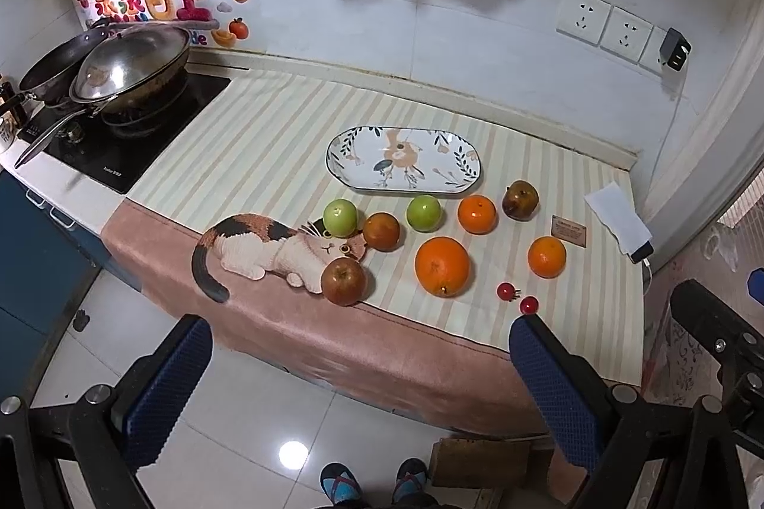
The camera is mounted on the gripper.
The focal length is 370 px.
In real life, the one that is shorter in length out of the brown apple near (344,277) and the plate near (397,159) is the brown apple.
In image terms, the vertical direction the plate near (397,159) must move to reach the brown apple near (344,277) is down.
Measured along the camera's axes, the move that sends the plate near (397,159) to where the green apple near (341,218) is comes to 9.6 cm to the left, 10.5 cm down and 12.6 cm back.
